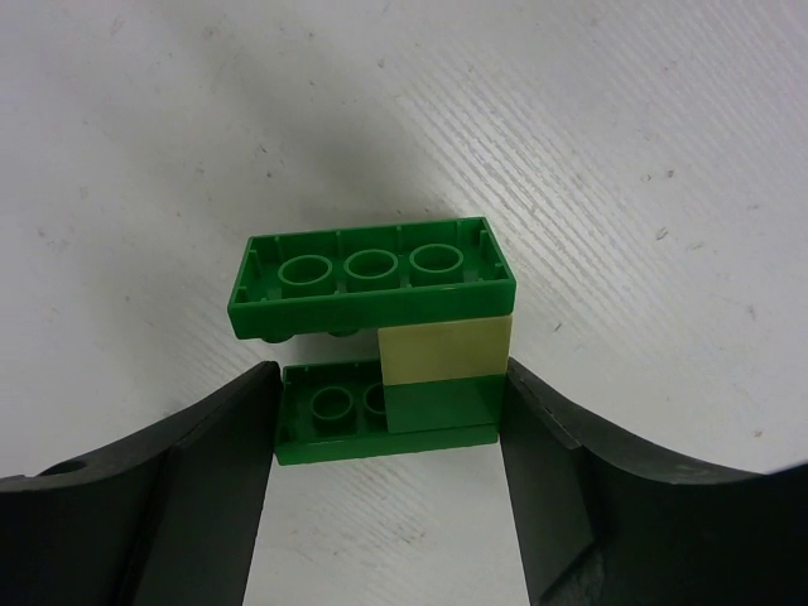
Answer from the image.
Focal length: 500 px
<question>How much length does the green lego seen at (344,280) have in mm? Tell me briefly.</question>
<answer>Approximately 62 mm.</answer>
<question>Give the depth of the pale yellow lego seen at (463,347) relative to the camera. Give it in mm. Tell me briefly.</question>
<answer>It's roughly 120 mm from the lens.</answer>
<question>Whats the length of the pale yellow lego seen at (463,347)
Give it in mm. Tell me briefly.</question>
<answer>Around 31 mm long.</answer>
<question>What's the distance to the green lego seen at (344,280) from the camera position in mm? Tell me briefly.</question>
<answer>Looks like 122 mm.</answer>
